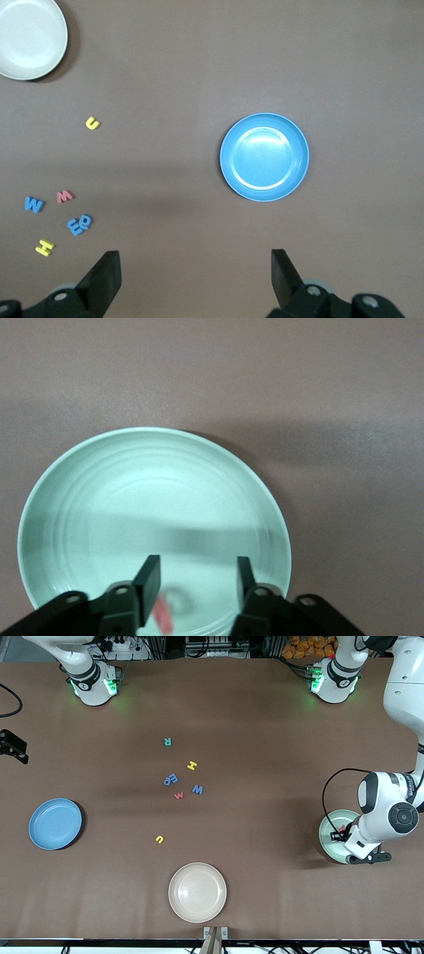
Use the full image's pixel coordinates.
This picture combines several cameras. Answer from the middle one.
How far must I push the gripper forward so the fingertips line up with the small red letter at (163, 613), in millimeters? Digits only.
48
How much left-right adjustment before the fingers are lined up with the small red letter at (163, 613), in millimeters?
32 to the left
